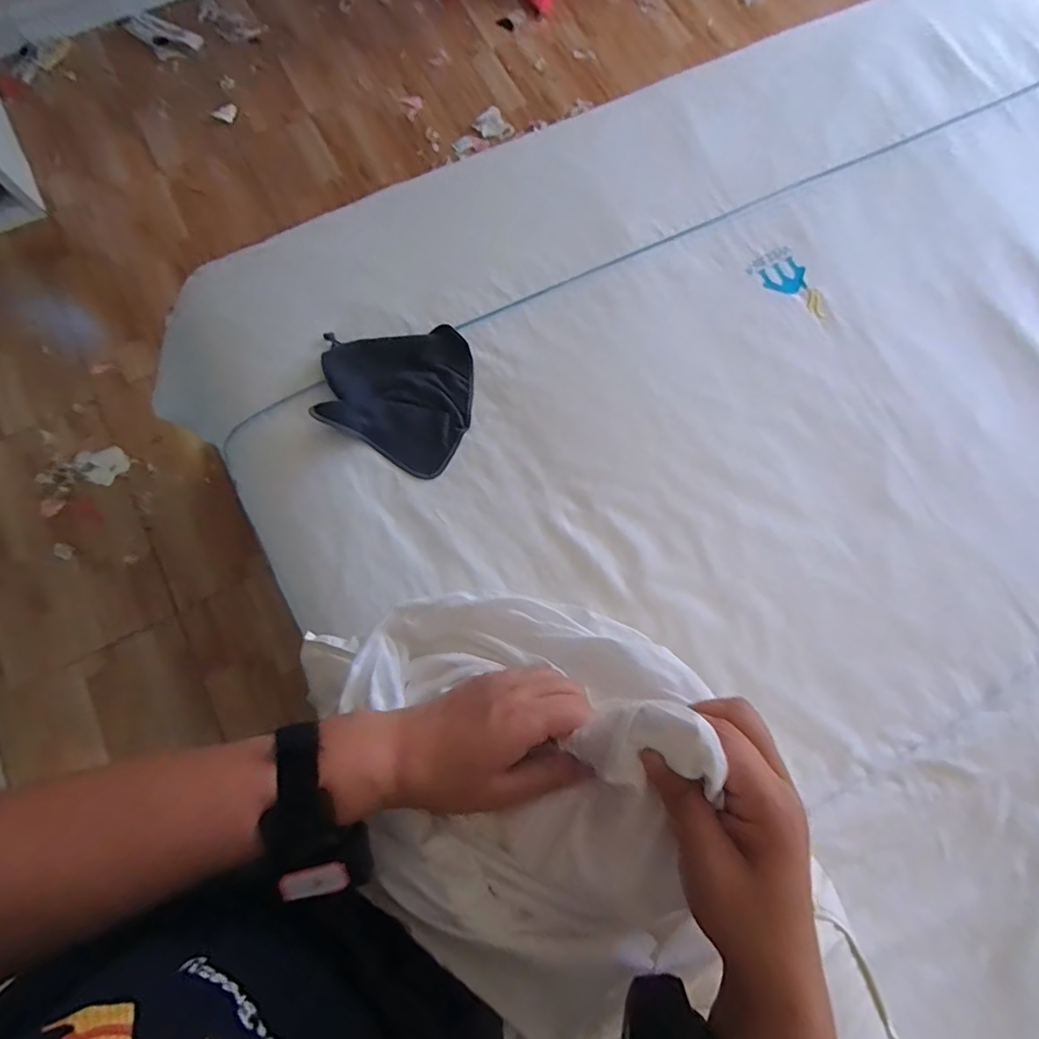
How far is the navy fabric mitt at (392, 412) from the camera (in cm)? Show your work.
Edge pixels: (309, 409), (472, 408)
Physical size: about 24.2 cm
Size in the image = sqrt((472 - 309)^2 + (409 - 408)^2) = 163 px
Focal length: about 570 px
Depth = focal length * physical size / size in the image = 570 * 24.2 / 163 = 84.6 cm
